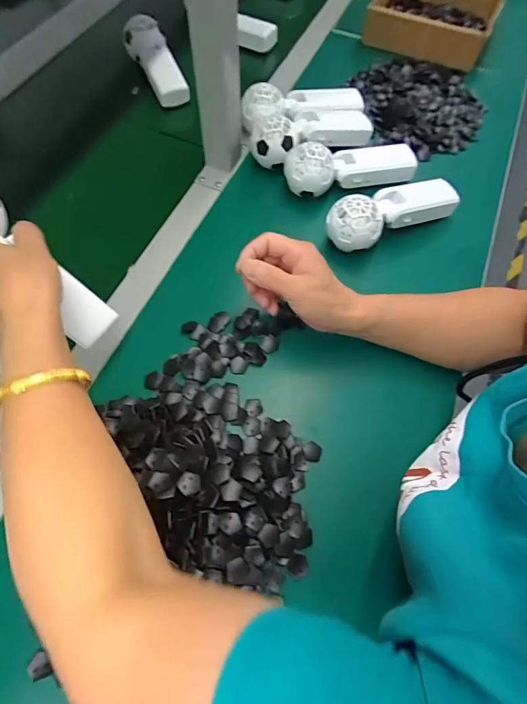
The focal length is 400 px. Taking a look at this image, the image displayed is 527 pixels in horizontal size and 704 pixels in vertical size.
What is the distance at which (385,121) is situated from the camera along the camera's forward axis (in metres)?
0.597

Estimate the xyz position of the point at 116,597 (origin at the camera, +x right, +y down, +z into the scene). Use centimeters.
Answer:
(-6.7, 11.2, 18.1)

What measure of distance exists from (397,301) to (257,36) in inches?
23.32

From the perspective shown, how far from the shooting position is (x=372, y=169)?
50.9 centimetres

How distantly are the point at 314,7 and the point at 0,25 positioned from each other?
847 millimetres

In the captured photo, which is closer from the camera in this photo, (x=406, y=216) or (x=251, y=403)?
(x=251, y=403)

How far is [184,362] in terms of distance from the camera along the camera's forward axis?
408 millimetres

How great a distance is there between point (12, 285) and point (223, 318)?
0.694 ft

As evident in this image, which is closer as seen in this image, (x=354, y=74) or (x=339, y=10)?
(x=354, y=74)

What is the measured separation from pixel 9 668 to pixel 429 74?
0.921m

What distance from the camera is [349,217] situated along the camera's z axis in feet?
1.462

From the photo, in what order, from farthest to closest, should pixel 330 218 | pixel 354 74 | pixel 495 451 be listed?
pixel 354 74 > pixel 330 218 > pixel 495 451

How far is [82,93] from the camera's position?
68.5 cm

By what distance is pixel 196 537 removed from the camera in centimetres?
31.4

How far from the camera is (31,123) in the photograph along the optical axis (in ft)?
2.183

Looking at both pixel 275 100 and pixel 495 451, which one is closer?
pixel 495 451

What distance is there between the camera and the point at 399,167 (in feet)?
1.697

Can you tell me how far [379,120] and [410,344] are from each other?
1.309 feet

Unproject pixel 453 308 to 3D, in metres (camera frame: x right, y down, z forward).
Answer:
(0.185, -0.042, 0.385)

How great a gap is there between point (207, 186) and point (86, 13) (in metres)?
0.487

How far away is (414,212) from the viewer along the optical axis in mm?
472

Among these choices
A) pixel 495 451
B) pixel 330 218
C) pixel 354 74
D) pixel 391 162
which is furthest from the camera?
pixel 354 74

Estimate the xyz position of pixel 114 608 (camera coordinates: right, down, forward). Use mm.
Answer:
(-66, 114, 176)
